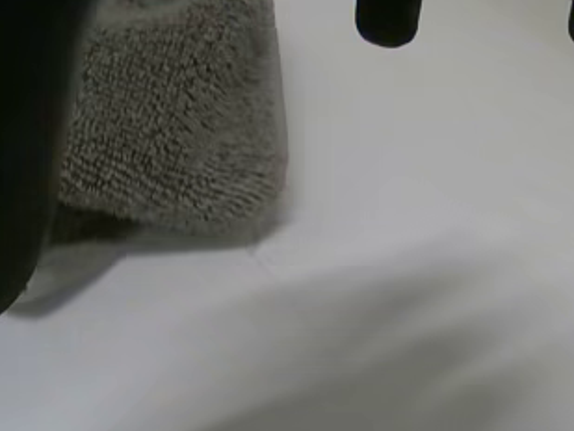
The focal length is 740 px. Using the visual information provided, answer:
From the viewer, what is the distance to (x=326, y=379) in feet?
0.930

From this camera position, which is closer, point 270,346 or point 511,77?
point 270,346

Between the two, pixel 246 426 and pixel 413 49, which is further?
pixel 413 49

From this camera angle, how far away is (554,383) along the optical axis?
30.3cm

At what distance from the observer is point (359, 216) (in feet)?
1.174

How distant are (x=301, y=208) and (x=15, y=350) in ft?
0.459

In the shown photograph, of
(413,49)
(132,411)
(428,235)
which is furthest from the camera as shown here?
(413,49)

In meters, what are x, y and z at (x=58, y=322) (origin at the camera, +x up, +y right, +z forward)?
(-0.039, -0.083, 0.282)

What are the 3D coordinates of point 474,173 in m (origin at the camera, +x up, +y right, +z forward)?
(0.024, 0.107, 0.409)

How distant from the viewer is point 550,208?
0.401 m

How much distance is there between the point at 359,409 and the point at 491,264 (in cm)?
11.6

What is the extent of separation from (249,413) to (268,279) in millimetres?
65

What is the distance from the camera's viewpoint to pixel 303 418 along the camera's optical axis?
27.0 cm

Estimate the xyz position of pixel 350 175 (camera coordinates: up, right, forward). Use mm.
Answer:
(21, 33, 379)

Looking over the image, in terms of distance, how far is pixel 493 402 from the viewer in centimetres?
29.1

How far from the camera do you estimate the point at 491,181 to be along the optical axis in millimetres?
407

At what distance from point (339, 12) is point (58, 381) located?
35.4 cm

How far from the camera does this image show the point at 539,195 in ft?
1.339

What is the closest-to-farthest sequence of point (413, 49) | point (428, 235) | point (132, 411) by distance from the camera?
point (132, 411) < point (428, 235) < point (413, 49)

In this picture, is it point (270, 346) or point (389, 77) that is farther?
point (389, 77)

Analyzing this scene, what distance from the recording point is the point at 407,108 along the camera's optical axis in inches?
17.53

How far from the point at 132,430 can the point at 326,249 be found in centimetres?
12.0
